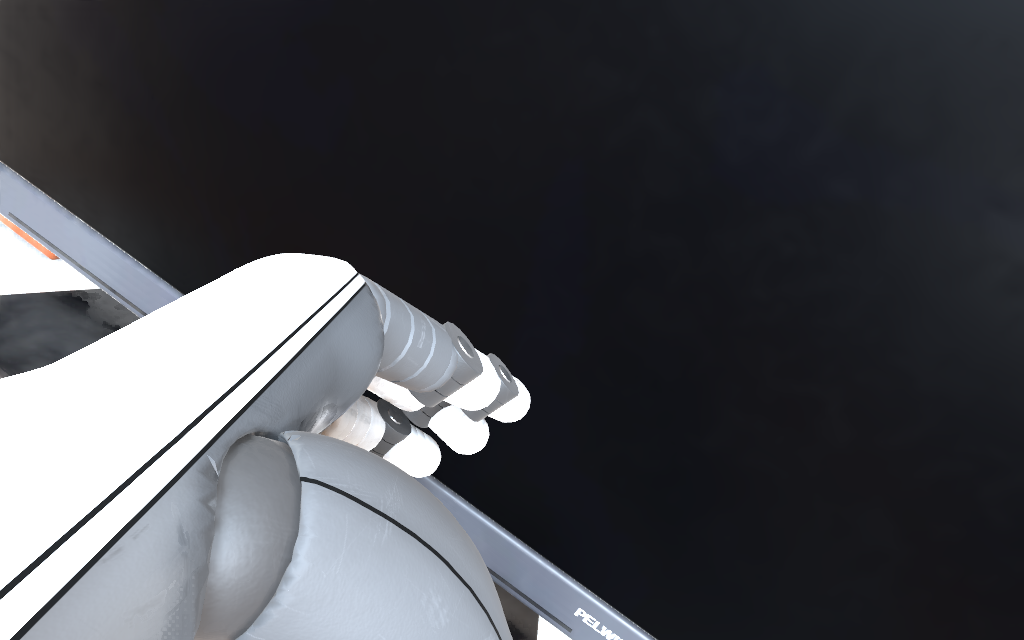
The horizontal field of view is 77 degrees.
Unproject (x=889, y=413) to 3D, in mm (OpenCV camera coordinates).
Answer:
(214, 53, 368)

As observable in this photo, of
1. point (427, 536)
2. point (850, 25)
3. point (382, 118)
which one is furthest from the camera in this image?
point (382, 118)

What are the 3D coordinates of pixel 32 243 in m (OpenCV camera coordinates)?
(-0.458, -0.073, 0.621)

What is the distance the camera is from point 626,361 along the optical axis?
1.353 feet

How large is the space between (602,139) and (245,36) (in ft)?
0.842

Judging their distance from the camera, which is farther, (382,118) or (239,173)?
(239,173)

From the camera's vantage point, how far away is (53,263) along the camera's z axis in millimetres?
621

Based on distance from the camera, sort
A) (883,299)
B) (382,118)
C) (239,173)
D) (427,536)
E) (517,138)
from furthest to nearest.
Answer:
(239,173)
(382,118)
(517,138)
(883,299)
(427,536)

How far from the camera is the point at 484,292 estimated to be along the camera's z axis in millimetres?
433

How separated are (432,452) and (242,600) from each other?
194 millimetres

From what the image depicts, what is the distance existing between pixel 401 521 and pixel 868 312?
1.092ft

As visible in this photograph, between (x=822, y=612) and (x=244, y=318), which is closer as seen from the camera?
(x=244, y=318)

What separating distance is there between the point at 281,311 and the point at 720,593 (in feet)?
1.325

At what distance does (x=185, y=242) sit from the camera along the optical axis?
1.669 ft

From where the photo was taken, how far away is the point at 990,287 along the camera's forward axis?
335mm

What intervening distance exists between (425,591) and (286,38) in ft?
1.386

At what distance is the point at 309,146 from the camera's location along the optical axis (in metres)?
0.448

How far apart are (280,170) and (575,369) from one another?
0.250 m

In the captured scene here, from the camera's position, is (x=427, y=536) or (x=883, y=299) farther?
(x=883, y=299)

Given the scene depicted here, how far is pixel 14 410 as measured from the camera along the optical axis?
0.077 metres

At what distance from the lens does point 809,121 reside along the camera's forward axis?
342mm

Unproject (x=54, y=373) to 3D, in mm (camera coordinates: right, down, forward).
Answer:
(-61, 7, 87)

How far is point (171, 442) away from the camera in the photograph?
0.088 m
